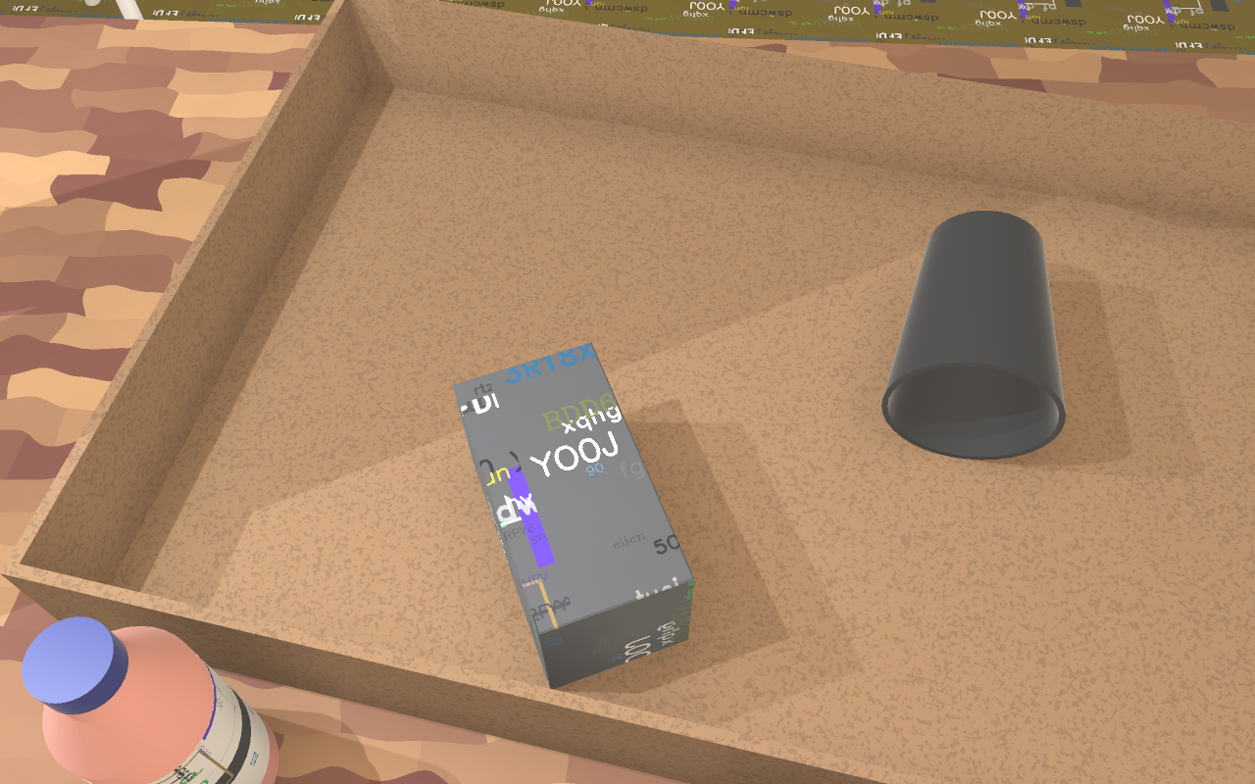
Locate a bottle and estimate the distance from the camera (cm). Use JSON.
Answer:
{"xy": [142, 710], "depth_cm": 38.6}

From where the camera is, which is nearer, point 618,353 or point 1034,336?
point 1034,336

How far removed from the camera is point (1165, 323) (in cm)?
62.1

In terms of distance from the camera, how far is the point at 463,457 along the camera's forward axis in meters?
0.578

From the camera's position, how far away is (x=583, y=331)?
0.621m

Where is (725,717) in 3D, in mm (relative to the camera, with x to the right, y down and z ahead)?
(45, 150, 503)

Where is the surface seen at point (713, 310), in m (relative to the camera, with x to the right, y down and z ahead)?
(0.049, -0.047, 0.629)

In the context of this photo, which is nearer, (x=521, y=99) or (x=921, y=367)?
(x=921, y=367)

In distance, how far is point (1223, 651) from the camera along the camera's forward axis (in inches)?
20.39

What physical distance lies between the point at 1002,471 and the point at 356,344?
1.178ft

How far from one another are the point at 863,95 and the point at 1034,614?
311 millimetres

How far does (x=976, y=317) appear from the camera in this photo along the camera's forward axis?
20.60 inches

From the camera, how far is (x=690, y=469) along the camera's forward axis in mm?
573

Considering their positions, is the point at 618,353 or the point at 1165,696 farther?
the point at 618,353

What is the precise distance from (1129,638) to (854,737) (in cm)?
14.4

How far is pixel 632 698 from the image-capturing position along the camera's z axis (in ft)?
1.667

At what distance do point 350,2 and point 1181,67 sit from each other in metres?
0.551

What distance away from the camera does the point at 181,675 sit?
403 millimetres
